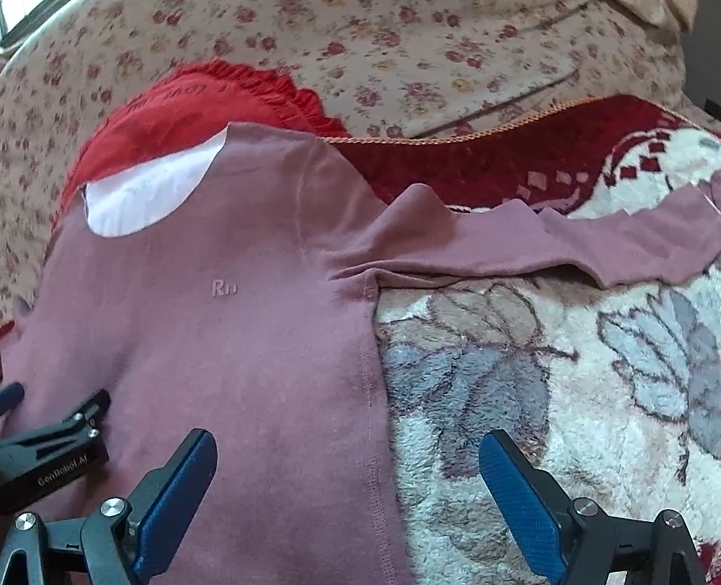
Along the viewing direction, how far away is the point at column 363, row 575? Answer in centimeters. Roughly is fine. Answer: Roughly 11 centimeters from the viewpoint.
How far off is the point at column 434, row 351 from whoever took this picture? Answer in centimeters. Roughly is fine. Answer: Somewhere near 19 centimeters.
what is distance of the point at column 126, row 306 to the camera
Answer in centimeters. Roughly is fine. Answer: That's 24 centimeters.
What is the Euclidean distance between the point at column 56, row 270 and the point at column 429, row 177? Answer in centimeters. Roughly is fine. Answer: I'd say 41 centimeters.
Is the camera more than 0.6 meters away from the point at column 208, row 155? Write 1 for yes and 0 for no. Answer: 0
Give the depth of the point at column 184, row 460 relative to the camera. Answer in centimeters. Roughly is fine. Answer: Around 8 centimeters.
